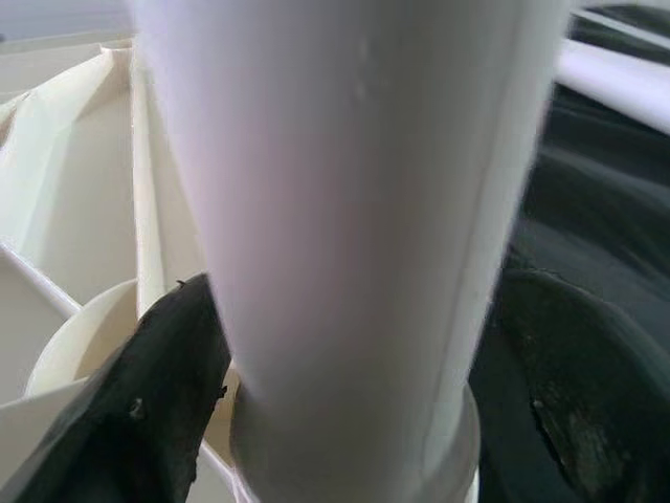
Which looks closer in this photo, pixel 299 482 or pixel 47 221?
pixel 299 482

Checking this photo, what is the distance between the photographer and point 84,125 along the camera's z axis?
12.64 inches

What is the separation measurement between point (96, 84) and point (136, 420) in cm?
39.5

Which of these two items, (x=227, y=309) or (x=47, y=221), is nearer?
(x=227, y=309)

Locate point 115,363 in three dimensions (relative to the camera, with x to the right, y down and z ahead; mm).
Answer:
(-33, 17, 63)

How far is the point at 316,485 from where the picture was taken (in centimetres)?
6.8

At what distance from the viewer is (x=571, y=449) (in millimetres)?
68

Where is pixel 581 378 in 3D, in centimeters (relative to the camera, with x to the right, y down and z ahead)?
(3.9, 2.1, 6.7)

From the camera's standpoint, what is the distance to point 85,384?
0.06 meters

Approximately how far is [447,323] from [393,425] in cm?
1.8

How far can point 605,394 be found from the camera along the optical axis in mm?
62

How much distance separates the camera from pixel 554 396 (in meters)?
0.07

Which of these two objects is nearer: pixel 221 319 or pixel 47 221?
pixel 221 319

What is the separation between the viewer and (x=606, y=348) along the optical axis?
0.06m

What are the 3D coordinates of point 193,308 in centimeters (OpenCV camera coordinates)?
(-2.4, 1.0, 7.2)

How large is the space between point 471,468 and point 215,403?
0.159 ft

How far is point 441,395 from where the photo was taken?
6.9 cm

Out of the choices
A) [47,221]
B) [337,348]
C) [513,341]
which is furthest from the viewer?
[47,221]

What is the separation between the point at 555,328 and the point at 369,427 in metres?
0.04

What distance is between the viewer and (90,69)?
1.248 feet

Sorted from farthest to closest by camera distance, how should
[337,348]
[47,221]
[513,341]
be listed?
[47,221] > [513,341] > [337,348]

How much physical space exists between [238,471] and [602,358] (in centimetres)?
6.5

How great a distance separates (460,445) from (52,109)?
385 millimetres
